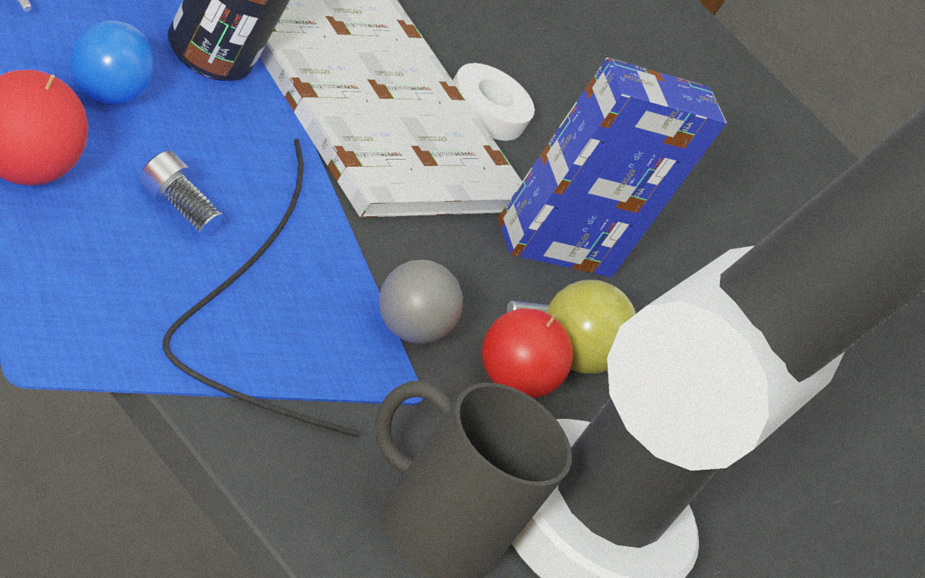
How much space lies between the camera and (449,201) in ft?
4.833

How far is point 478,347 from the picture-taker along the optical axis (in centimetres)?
139.0

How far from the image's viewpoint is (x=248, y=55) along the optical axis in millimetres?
1446

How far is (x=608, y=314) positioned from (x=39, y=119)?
412 mm

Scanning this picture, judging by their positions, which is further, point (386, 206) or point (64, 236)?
point (386, 206)

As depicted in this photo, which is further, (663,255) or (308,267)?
(663,255)

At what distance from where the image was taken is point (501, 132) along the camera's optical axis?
158.7 centimetres

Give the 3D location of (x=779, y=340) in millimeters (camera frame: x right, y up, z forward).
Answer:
(181, -30, 1139)

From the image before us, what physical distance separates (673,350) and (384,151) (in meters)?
0.388

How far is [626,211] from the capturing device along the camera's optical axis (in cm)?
148.0

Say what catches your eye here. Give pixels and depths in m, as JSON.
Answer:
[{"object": "bolt", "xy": [178, 190], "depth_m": 1.315}]

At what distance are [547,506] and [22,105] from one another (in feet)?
1.348

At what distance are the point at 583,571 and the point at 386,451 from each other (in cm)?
14.4

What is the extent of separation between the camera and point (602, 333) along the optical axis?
4.526ft

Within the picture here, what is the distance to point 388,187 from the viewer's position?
4.732 ft

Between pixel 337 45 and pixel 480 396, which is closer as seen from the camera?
pixel 480 396

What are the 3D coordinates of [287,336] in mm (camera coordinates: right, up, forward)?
(-114, -31, 1297)

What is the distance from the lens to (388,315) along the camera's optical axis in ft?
4.351
